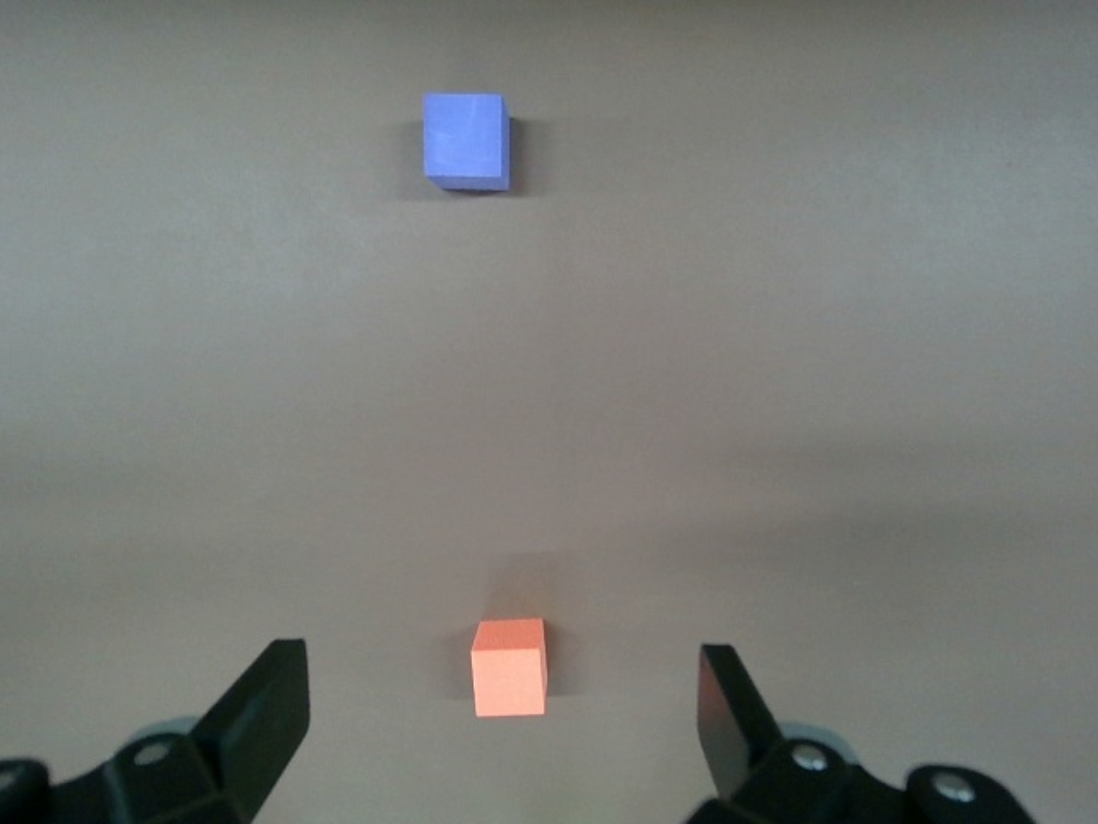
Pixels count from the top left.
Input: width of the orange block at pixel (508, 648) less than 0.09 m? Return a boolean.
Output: true
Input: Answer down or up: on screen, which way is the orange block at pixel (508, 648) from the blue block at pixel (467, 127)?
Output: down
